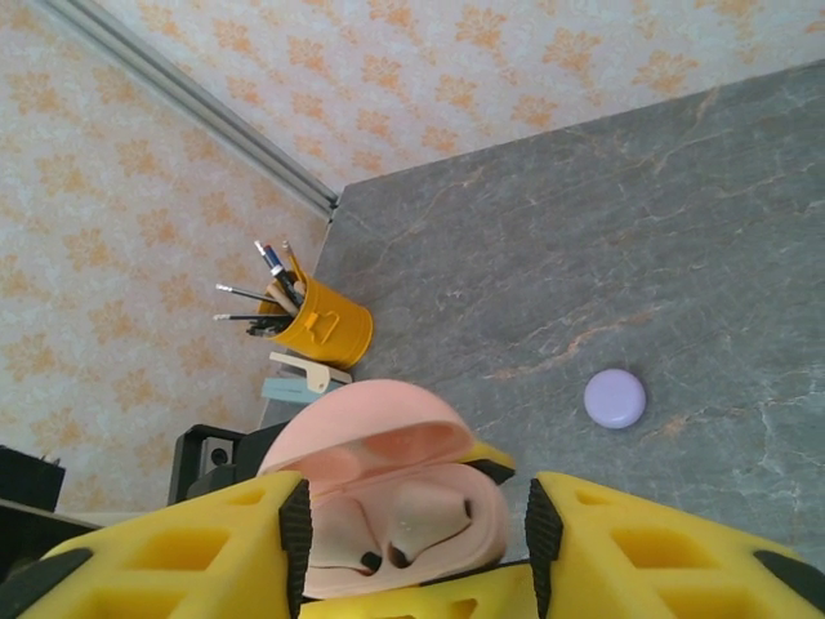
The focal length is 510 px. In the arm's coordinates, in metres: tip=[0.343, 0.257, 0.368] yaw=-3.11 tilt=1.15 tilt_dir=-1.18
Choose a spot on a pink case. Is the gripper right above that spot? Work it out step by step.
Pink case: pixel (374, 464)
Spot straight below the gripper: (473, 510)
Gap right in the picture ~ -0.017 m
Gap up in the picture ~ 0.010 m
Picture right, in the arm's axes = (cos(yaw), sin(yaw)) = (cos(-3.11), sin(-3.11)) = (-1.000, -0.032)
Picture up, in the arm's axes = (-sin(yaw), cos(yaw)) = (0.032, -1.000)
Move = gap right * picture right + gap up * picture up = -0.017 * (-1.000, -0.032) + 0.010 * (0.032, -1.000) = (0.017, -0.009) m
Target = tip + move = (0.343, 0.257) + (0.017, -0.009) = (0.360, 0.248) m
Distance to move = sqrt(0.017**2 + (-0.009)**2) = 0.019 m
Lined up (within 0.02 m)? 0.019 < 0.02, so yes
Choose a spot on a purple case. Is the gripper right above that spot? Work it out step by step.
Purple case: pixel (615, 397)
Spot straight below the gripper: (473, 510)
Gap right in the picture ~ -0.050 m, ignoring height (the point only appears right of the landing spot because of the viewpoint)
Gap up in the picture ~ 0.140 m
Picture right, in the arm's axes = (cos(yaw), sin(yaw)) = (cos(-3.11), sin(-3.11)) = (-1.000, -0.032)
Picture up, in the arm's axes = (-sin(yaw), cos(yaw)) = (0.032, -1.000)
Move = gap right * picture right + gap up * picture up = -0.050 * (-1.000, -0.032) + 0.140 * (0.032, -1.000) = (0.054, -0.138) m
Target = tip + move = (0.343, 0.257) + (0.054, -0.138) = (0.397, 0.119) m
Distance to move = sqrt(0.054**2 + (-0.138)**2) = 0.148 m
Lined up (within 0.02 m)? 0.148 >= 0.02, so no
